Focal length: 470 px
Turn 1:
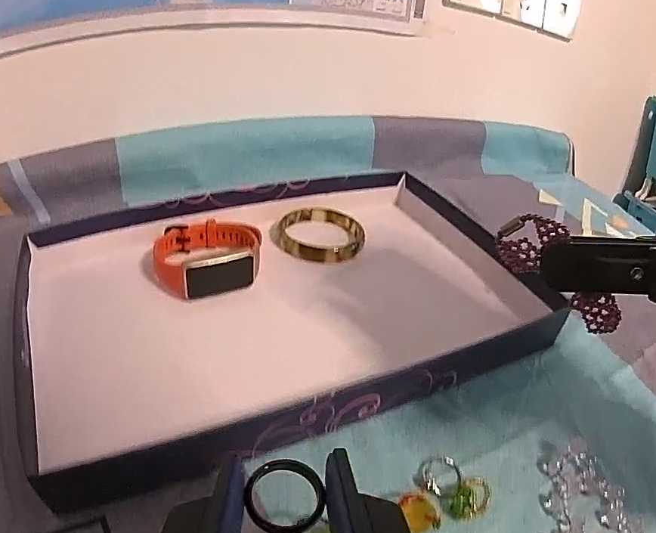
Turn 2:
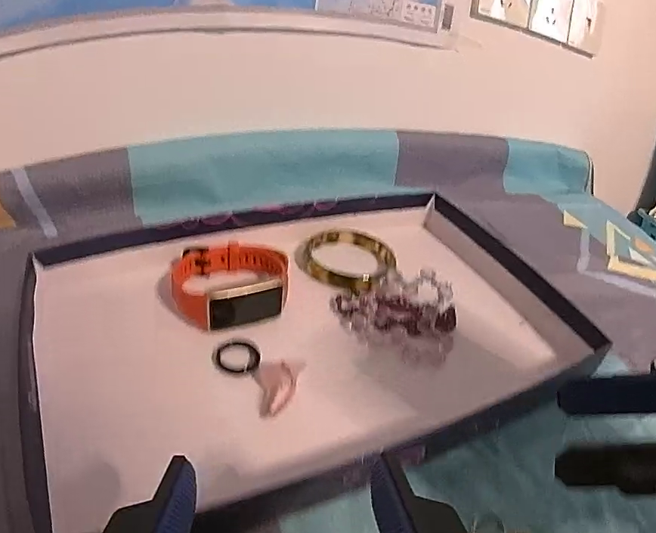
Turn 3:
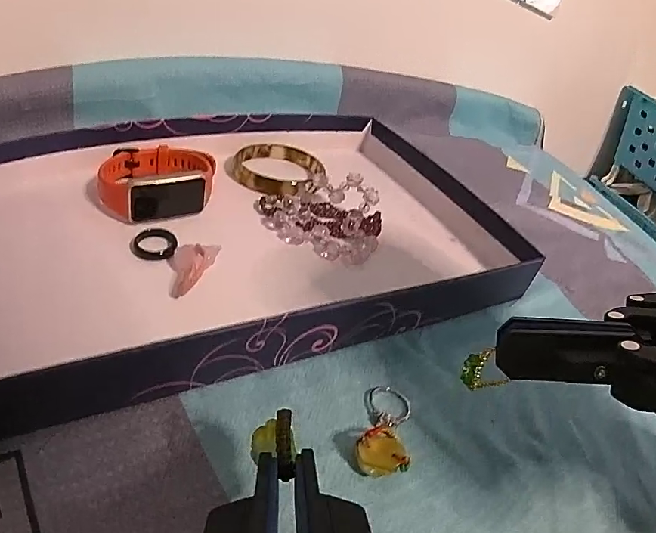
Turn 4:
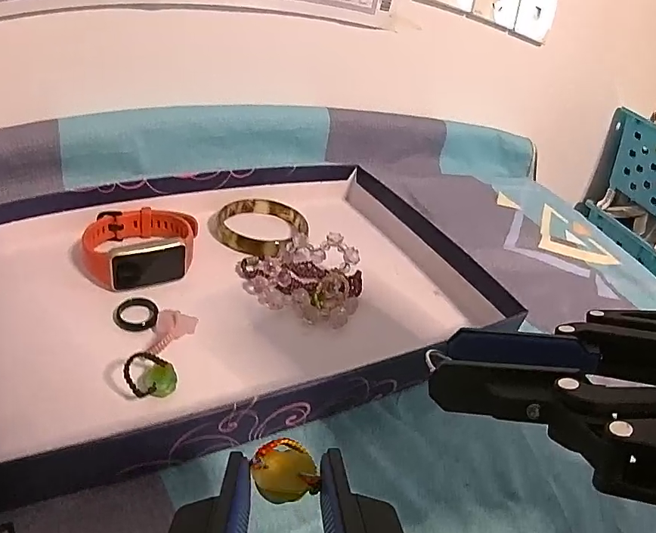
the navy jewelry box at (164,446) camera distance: 15.1 cm.
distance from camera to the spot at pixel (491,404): 14.1 cm.
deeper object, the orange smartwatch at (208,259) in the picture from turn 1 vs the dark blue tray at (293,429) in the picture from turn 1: The orange smartwatch.
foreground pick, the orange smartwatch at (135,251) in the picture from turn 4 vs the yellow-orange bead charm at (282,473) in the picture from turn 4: The yellow-orange bead charm.
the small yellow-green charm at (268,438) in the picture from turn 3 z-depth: 12.6 cm.
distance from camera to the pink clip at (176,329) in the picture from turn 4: 21.3 cm.
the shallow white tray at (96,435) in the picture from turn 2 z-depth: 17.5 cm.
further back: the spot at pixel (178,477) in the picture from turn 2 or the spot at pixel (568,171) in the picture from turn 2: The spot at pixel (568,171) in the picture from turn 2.
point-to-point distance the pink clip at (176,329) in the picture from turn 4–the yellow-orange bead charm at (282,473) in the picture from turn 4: 11.8 cm.
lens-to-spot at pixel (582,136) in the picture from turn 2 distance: 62.4 cm.
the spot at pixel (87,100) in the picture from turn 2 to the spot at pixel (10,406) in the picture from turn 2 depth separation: 13.5 cm.
